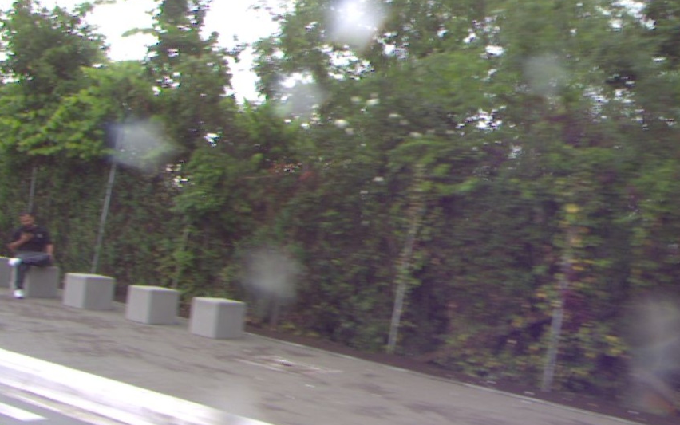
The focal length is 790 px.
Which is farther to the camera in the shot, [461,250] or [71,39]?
[71,39]

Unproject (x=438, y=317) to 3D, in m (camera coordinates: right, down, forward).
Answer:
(1.35, 1.39, 10.74)

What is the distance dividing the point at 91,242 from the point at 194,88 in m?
4.48

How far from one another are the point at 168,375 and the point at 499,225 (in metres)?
4.33

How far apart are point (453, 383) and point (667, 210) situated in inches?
128

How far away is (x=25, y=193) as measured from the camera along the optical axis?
59.6ft

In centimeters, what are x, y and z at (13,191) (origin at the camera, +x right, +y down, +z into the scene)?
(-669, -34, 1856)

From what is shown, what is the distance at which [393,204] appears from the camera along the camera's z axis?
1214 centimetres

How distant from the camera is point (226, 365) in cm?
944

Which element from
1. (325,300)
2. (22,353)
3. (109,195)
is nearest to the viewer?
(22,353)

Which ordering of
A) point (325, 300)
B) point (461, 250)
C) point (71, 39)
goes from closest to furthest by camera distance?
point (461, 250) < point (325, 300) < point (71, 39)

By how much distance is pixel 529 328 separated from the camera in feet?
31.0

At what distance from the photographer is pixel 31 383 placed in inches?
309

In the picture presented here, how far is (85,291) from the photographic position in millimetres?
13312

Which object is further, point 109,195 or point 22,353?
point 109,195

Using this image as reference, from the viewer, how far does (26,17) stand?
1754cm

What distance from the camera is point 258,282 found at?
13362 mm

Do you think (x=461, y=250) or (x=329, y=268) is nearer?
(x=461, y=250)

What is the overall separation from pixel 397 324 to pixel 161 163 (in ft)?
21.4

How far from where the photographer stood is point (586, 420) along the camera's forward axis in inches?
307

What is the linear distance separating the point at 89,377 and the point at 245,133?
314 inches

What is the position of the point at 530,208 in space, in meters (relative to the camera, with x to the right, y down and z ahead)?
(2.39, -0.07, 9.73)

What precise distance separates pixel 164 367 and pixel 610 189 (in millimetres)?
5359
